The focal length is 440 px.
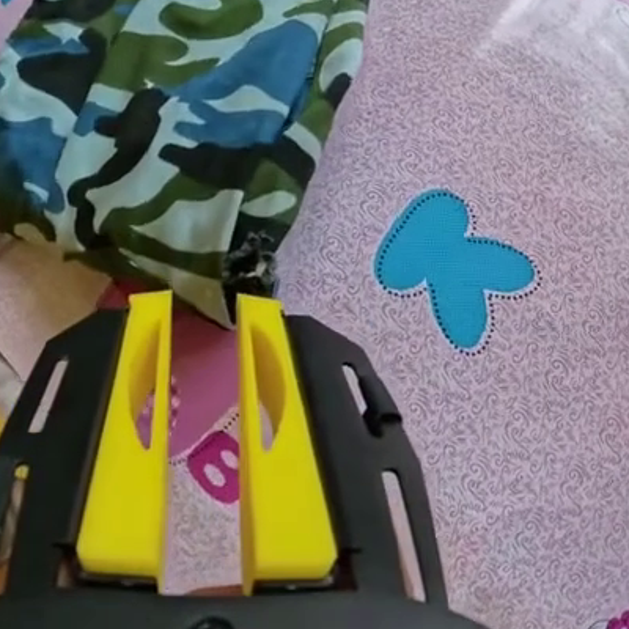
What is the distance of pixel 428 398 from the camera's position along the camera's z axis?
0.248 meters

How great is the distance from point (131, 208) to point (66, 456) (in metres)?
0.177

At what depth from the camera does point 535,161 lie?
261mm

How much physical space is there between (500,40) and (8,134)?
35.9 cm

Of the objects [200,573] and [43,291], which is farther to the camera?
[43,291]

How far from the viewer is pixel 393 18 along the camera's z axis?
0.294 meters

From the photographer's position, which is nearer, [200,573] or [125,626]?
[125,626]

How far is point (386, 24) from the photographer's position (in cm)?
29.4

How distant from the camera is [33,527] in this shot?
0.178ft

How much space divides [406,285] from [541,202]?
10.2 cm

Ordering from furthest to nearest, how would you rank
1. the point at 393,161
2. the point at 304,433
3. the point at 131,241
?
the point at 393,161, the point at 131,241, the point at 304,433

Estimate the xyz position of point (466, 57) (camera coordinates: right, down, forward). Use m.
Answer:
(0.114, -0.172, 0.275)

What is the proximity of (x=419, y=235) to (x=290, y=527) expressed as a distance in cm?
21.7

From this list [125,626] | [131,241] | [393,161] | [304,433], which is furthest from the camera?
[393,161]

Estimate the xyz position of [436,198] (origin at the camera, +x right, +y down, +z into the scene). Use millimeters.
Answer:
(75, -67, 260)

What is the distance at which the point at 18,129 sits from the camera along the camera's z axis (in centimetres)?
24.5

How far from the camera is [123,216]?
215 millimetres

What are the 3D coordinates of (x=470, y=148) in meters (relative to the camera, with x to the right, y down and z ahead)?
(0.101, -0.099, 0.263)

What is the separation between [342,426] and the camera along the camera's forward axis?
8.5 cm

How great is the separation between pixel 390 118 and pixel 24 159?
0.247 m

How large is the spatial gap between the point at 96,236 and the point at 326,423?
7.98 inches

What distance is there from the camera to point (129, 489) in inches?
2.54
